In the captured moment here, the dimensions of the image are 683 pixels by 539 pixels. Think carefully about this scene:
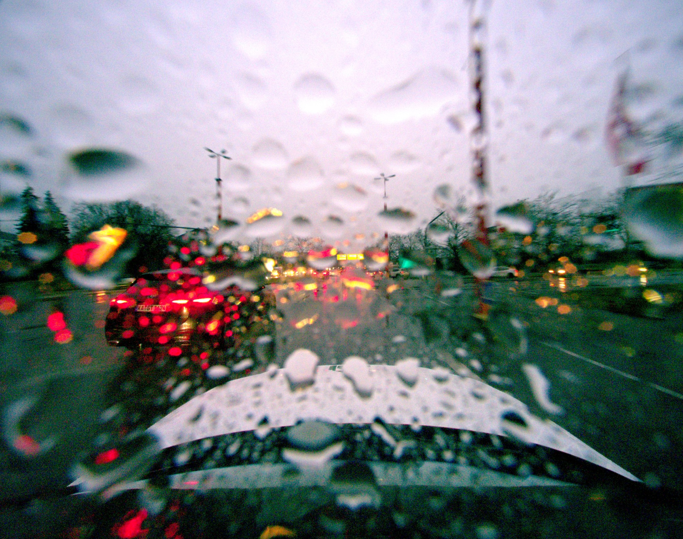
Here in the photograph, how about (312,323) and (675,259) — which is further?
(675,259)

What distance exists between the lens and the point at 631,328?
20.1 feet

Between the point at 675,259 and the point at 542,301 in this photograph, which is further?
the point at 675,259

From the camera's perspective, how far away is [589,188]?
6356 mm

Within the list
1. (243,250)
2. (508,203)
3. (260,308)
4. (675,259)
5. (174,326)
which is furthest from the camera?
(675,259)

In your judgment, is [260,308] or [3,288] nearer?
[260,308]

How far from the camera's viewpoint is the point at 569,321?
6.70 m

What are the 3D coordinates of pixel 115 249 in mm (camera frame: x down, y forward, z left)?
(-3038, 43180, 39056)

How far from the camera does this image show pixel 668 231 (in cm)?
1011

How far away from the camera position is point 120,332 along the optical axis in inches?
138

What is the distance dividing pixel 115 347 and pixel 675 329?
1112 centimetres

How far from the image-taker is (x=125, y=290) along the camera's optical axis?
3.59 m

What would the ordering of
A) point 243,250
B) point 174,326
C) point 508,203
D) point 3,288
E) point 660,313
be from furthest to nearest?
1. point 3,288
2. point 243,250
3. point 508,203
4. point 660,313
5. point 174,326

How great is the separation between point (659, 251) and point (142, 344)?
8217 cm

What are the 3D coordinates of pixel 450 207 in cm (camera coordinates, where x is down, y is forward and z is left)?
(-420, 1807, -740)

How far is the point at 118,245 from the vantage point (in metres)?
45.5

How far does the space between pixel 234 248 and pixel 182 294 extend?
933 inches

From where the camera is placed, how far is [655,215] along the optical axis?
1021cm

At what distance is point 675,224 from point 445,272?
30794 millimetres

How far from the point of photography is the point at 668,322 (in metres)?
6.61

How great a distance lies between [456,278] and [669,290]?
1368cm

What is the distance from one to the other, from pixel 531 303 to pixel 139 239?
2148 inches

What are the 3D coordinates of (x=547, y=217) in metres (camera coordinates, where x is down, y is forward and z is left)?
(-6.84, 35.03, -27.58)
